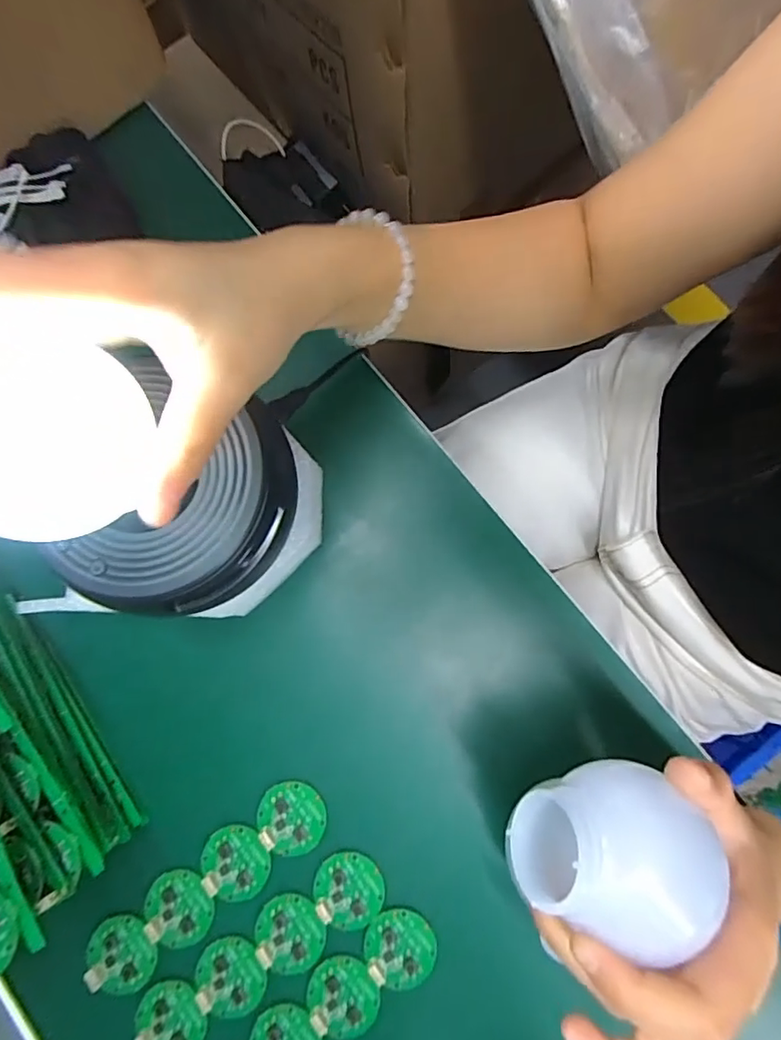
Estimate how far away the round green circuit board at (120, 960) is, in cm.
27.3
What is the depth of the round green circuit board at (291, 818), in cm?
28.1
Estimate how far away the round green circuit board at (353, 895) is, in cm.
27.4
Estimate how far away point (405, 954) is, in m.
0.267
